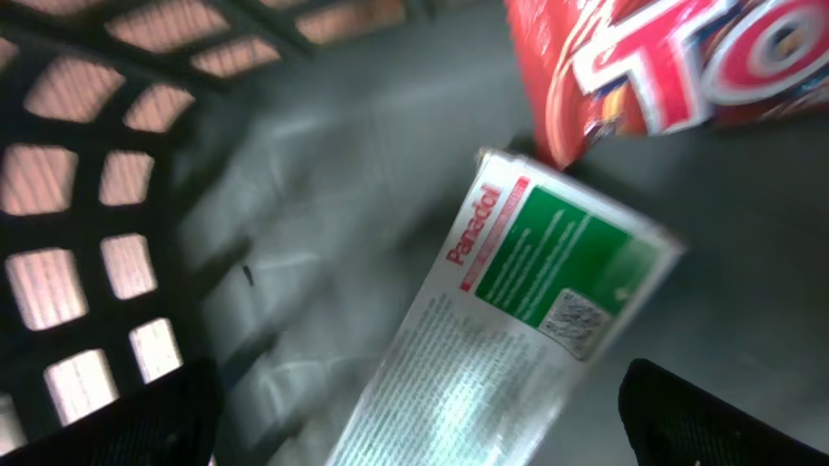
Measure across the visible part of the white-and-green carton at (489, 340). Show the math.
Real size ≈ 4.8 cm
Edge pixels: (413, 303), (577, 384)
Size in the image = √((577 - 413)² + (384 - 303)²) = 183 px
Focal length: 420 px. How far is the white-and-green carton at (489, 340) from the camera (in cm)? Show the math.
Distance = focal length · real size / size in the image = 420 · 4.8 / 183 = 11.0 cm
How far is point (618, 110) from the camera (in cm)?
10.2
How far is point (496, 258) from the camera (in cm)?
11.1
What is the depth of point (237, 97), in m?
0.13
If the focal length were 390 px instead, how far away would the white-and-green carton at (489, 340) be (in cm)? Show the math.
Distance = focal length · real size / size in the image = 390 · 4.8 / 183 = 10.2 cm
